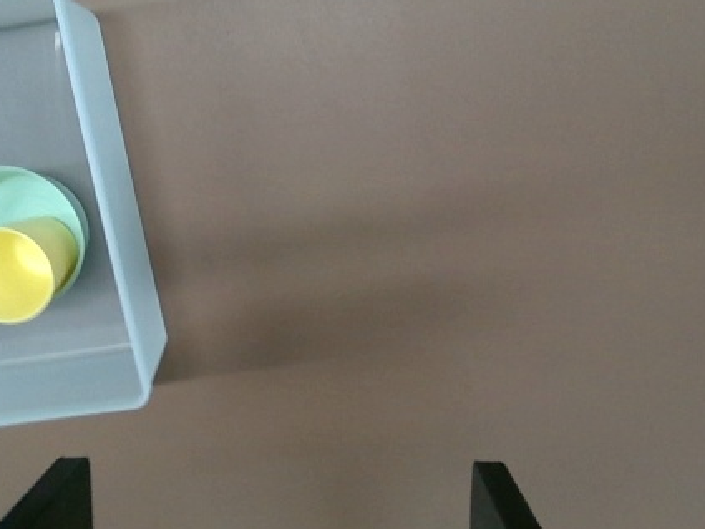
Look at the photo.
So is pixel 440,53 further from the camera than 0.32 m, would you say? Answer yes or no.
Yes
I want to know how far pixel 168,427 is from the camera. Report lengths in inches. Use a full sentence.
The range from the camera to pixel 168,427 is 24.5 in.
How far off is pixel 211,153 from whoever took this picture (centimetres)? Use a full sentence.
Seen from the camera, pixel 211,153 lies at a depth of 55.0 cm.
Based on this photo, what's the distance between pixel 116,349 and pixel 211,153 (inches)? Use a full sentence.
The distance of pixel 116,349 from pixel 211,153 is about 8.1 in.
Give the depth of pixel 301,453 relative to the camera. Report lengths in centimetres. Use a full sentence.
Pixel 301,453 lies at roughly 63.5 cm from the camera.
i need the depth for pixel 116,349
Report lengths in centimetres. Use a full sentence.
From the viewpoint of this photo, pixel 116,349 is 59.7 cm away.
